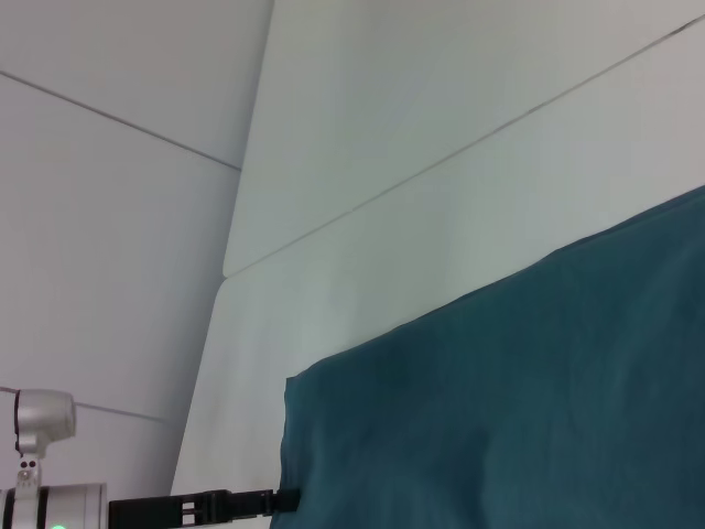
**Question:** camera to the spot at pixel (x=610, y=203) distance pls
A: 72.2 cm
B: 21.0 cm
C: 38.9 cm
**Answer:** C

**Question:** Which object, the spot at pixel (x=224, y=507) or the spot at pixel (x=236, y=77), has more distance to the camera?
A: the spot at pixel (x=224, y=507)
B: the spot at pixel (x=236, y=77)
**Answer:** B

**Question:** Tell me: the spot at pixel (x=55, y=198) or the spot at pixel (x=215, y=101), which is nearer the camera?
A: the spot at pixel (x=55, y=198)
B: the spot at pixel (x=215, y=101)
**Answer:** A

**Question:** From where this photo was taken, how far away is the spot at pixel (x=93, y=101)?
A: 178.6 cm
B: 96.1 cm
**Answer:** B

**Question:** The spot at pixel (x=218, y=52) is how far from the camera?
A: 107.8 cm
B: 60.3 cm
**Answer:** A

